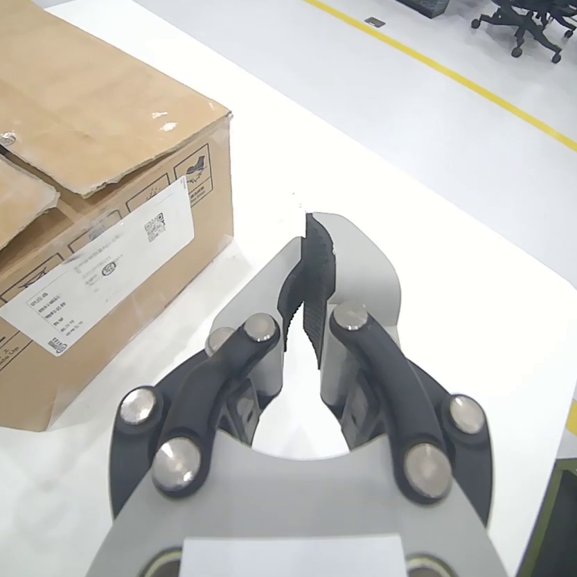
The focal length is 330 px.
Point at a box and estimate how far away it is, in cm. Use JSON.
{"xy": [37, 233], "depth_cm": 16.8}
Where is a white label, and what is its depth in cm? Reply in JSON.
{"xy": [59, 309], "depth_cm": 19.7}
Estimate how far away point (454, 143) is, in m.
1.551
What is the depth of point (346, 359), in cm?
8.2
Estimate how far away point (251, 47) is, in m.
1.721
